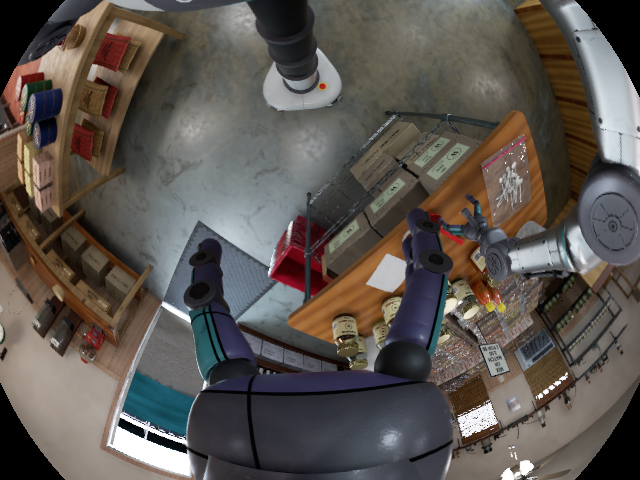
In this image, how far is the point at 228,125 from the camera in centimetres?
117.2

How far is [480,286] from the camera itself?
562mm

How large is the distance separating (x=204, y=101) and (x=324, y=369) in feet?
11.06

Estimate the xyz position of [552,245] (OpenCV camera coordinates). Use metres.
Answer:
(0.259, 0.006, 0.131)

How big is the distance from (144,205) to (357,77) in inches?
78.46

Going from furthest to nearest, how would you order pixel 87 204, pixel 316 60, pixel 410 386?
pixel 87 204 > pixel 316 60 > pixel 410 386

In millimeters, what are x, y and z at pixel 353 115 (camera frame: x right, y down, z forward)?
(216, -801, 1185)

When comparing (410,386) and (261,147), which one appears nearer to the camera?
(410,386)

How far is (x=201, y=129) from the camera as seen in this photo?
1.16 m

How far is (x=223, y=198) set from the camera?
146.4cm

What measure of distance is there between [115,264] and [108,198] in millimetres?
716

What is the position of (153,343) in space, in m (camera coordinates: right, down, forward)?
(-3.324, 2.066, 2.925)

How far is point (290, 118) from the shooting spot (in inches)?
46.61

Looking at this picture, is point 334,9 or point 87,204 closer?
point 334,9

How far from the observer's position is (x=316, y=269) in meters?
1.52

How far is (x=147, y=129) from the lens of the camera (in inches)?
42.52

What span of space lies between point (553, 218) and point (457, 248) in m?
3.18

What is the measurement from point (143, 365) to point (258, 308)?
589.9cm

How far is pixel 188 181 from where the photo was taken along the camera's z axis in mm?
1361

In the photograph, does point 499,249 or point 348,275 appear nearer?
point 499,249

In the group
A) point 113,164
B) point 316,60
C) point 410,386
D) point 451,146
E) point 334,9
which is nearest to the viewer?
point 410,386

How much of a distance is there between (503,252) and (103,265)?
2.83 metres

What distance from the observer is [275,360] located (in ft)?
7.57
